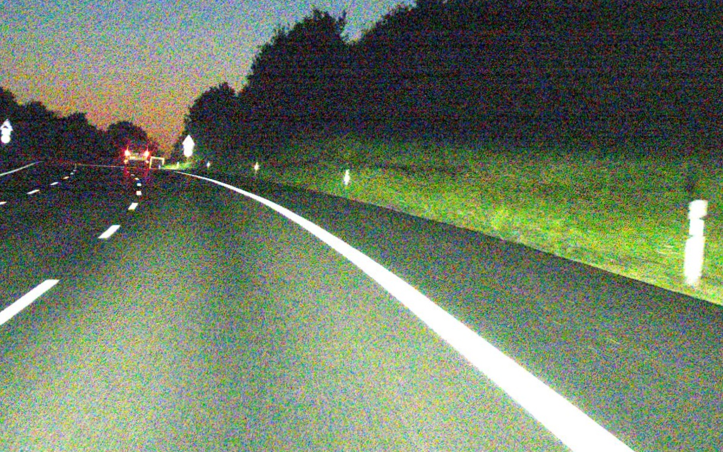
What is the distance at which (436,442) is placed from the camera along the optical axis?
35.7 feet

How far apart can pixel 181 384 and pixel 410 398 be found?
1642mm

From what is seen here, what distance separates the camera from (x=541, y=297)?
21.3m

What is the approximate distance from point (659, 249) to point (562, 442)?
17641 mm

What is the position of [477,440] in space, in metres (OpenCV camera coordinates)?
(0.62, 1.13, 10.93)

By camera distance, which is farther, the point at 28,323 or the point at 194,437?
the point at 28,323

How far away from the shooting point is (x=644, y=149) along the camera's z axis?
41.9m

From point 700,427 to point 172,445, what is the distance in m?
3.00

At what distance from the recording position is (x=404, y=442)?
10.9 m

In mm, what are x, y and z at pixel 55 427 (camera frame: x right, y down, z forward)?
(-1692, 1109, 11311)

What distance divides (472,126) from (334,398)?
5823 centimetres

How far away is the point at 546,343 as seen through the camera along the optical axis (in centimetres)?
1635

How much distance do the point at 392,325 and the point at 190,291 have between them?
443 centimetres

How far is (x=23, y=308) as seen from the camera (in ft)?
63.7

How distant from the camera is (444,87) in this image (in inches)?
3141

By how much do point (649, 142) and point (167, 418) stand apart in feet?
99.4

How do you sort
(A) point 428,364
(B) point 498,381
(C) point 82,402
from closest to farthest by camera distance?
(C) point 82,402 < (B) point 498,381 < (A) point 428,364

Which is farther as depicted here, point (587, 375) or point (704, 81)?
point (704, 81)

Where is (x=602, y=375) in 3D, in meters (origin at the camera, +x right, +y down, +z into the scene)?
(1.65, 1.01, 14.11)

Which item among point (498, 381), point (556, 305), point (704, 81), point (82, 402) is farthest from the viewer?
point (704, 81)

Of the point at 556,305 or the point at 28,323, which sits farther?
the point at 556,305

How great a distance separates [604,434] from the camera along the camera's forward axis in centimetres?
1118

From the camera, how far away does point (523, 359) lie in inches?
589
